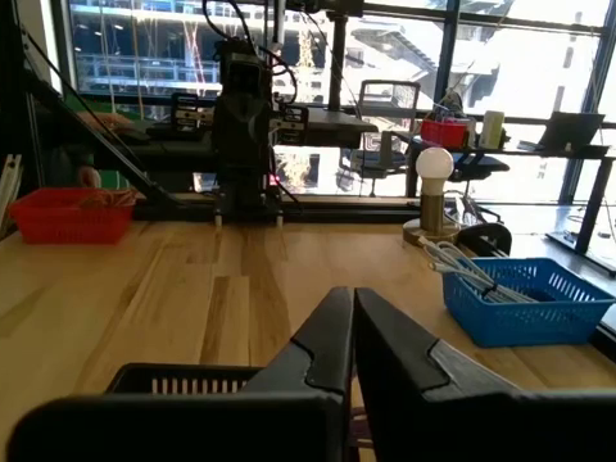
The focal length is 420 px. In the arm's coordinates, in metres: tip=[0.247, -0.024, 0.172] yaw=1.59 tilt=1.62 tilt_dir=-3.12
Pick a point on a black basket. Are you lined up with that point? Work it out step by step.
Black basket: at (157, 379)
Where the gripper would land if it went straight down: below the picture
Gap right in the picture ≈ -0.114 m
Gap up in the picture ≈ 0.143 m
Picture right, in the arm's axes = (cos(yaw), sin(yaw)) = (cos(1.59), sin(1.59)) = (-0.019, 1.000)
Picture up, in the arm's axes = (-sin(yaw), cos(yaw)) = (-1.000, -0.019)
Move = gap right · picture right + gap up · picture up = -0.114 · (-0.019, 1.000) + 0.143 · (-1.000, -0.019) = (-0.141, -0.117) m
Target = tip + move = (0.247, -0.024) + (-0.141, -0.117) = (0.106, -0.141) m
Length of the move = √((-0.141)² + (-0.117)²) = 0.183 m
Lined up (within 0.02 m)? 0.183 ≥ 0.02, so no
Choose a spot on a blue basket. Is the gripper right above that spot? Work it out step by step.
Blue basket: at (556, 321)
Where the gripper would land if it went straight down: below the picture
Gap right in the picture ≈ 0.244 m
Gap up in the picture ≈ 0.278 m
Picture right, in the arm's axes = (cos(yaw), sin(yaw)) = (cos(1.59), sin(1.59)) = (-0.019, 1.000)
Picture up, in the arm's axes = (-sin(yaw), cos(yaw)) = (-1.000, -0.019)
Move = gap right · picture right + gap up · picture up = 0.244 · (-0.019, 1.000) + 0.278 · (-1.000, -0.019) = (-0.283, 0.239) m
Target = tip + move = (0.247, -0.024) + (-0.283, 0.239) = (-0.036, 0.215) m
Length of the move = √((-0.283)² + 0.239²) = 0.370 m
Lined up (within 0.02 m)? 0.370 ≥ 0.02, so no
